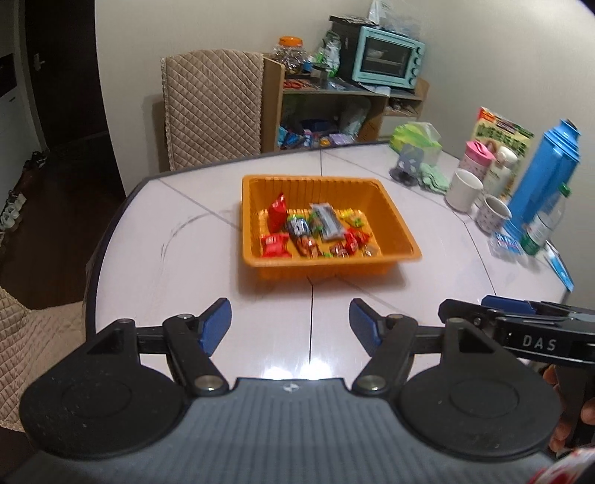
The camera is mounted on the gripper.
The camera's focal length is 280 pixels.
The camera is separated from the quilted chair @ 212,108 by 1081 millimetres.
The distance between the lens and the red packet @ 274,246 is 440 millimetres.
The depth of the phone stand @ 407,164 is 656 millimetres.
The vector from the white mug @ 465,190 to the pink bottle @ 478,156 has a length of 134 millimetres.
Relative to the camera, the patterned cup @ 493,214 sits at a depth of 534 millimetres.
